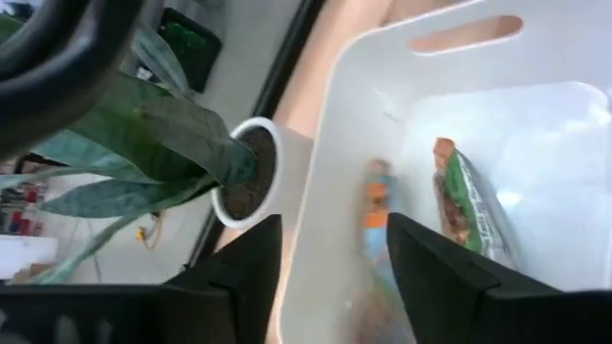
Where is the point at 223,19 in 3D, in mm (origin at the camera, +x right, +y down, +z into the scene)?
(-764, -1404, 2769)

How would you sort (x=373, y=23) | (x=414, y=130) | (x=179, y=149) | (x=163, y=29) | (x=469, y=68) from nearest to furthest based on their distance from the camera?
(x=179, y=149), (x=469, y=68), (x=414, y=130), (x=373, y=23), (x=163, y=29)

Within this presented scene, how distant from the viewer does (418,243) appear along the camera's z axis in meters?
0.08

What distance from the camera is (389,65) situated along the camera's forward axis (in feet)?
0.64

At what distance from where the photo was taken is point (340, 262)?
20.3 cm

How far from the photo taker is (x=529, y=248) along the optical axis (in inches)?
6.73

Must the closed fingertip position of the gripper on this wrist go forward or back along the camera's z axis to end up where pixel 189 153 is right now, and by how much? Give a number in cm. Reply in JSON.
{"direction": "forward", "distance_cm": 6.0}

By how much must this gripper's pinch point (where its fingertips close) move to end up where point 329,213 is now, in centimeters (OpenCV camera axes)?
(0.4, 0.5, 9.0)

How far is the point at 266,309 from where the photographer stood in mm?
85

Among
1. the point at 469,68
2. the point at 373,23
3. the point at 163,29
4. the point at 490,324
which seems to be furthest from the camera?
the point at 163,29

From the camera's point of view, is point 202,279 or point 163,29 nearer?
point 202,279

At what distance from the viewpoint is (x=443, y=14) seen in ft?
0.50

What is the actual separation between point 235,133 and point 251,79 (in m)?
2.09

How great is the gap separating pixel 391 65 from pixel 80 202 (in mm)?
215

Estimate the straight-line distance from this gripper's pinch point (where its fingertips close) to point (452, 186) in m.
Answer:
0.10

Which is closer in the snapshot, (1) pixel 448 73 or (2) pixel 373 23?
(1) pixel 448 73

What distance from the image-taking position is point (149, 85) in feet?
0.53

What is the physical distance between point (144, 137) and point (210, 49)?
2840mm

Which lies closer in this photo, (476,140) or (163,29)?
(476,140)

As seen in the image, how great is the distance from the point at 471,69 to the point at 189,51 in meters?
2.83

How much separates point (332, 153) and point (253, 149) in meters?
0.08

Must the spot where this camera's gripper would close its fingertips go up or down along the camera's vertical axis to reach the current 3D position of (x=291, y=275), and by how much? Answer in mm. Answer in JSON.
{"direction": "down", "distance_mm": 42}

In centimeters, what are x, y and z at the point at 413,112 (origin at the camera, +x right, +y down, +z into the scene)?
(8.0, -4.8, 23.4)

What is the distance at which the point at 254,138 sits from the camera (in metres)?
0.26

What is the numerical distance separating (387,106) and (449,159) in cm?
6.6

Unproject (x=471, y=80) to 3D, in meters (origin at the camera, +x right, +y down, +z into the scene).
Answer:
(0.104, -0.060, 0.195)

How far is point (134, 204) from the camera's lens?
188 mm
